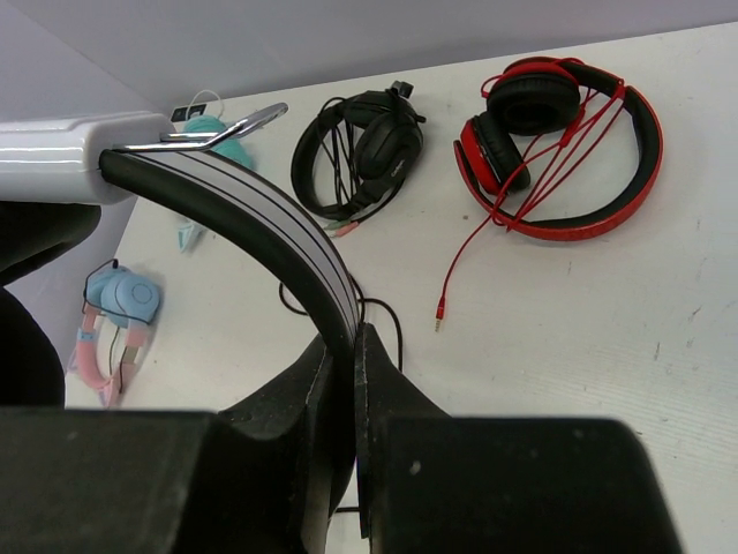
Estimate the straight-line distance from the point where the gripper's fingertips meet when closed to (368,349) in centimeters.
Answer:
3.4

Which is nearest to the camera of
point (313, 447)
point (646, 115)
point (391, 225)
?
point (313, 447)

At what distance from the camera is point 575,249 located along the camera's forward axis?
0.44 meters

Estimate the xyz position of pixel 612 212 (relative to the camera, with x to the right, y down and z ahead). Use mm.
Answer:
(213, -62, 393)

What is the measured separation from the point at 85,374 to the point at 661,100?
0.90m

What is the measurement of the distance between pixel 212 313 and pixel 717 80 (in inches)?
25.98

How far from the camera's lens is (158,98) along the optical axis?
0.91 meters

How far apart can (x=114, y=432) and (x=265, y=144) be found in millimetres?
757

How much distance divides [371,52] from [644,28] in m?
0.33

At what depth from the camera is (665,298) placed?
0.38 m

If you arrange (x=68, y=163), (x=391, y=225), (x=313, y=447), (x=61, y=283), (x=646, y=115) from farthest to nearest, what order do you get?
(x=61, y=283) → (x=391, y=225) → (x=646, y=115) → (x=68, y=163) → (x=313, y=447)

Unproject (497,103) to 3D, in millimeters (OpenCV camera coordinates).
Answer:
(127, -179, 446)

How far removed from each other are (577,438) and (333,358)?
0.08 m

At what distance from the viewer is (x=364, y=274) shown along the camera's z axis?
21.88 inches

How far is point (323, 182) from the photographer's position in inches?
25.12

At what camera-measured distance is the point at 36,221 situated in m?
0.11

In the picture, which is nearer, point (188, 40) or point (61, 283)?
point (188, 40)

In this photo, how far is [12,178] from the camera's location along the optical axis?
0.299ft

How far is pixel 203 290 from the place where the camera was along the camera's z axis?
70.5 cm

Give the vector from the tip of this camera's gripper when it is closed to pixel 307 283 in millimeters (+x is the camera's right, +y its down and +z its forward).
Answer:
(-8, -17, -47)

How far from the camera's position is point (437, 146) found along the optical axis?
56.0 cm

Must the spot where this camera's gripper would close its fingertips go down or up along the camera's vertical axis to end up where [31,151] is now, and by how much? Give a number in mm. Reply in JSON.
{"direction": "up", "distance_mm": 43}

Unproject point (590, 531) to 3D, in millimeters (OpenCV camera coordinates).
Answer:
(15, 16, 29)

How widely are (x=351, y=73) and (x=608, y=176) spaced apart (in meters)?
0.42

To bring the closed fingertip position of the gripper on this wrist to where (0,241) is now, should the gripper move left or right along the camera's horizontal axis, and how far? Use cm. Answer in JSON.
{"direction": "left", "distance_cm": 8.3}

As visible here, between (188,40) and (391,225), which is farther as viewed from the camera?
(188,40)

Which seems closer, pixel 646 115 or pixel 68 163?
pixel 68 163
